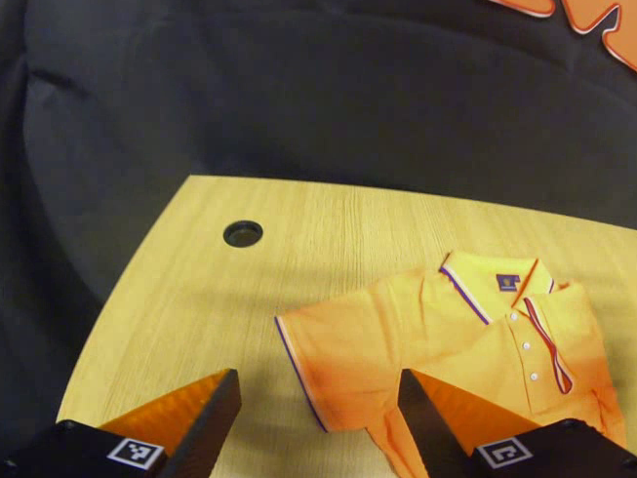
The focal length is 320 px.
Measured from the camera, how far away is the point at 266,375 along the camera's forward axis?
0.885 ft

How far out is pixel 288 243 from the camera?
42.2 centimetres

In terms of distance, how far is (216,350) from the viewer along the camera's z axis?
28.5 cm

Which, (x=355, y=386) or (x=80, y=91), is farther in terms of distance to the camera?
(x=80, y=91)

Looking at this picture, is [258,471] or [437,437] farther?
[258,471]

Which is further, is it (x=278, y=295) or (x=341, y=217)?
(x=341, y=217)

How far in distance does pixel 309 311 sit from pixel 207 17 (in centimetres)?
49.0

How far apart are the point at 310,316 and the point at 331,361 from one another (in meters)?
0.06

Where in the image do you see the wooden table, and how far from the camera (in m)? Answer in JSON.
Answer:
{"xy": [239, 307], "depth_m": 0.331}

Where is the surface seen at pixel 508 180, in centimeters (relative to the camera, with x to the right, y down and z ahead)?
(35.1, -12.3, 49.1)

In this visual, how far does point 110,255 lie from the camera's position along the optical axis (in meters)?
0.54

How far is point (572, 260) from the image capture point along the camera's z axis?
1.356 ft

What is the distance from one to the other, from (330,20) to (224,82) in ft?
0.64

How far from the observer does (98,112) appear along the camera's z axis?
1.368 ft

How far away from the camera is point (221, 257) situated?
39.3 cm

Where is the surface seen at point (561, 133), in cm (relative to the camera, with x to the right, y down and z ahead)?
(42.4, -21.2, 39.1)

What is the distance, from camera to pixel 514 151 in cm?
44.5

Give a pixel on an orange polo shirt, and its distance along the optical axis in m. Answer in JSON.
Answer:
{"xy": [473, 346], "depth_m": 0.299}

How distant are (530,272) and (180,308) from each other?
0.48 m
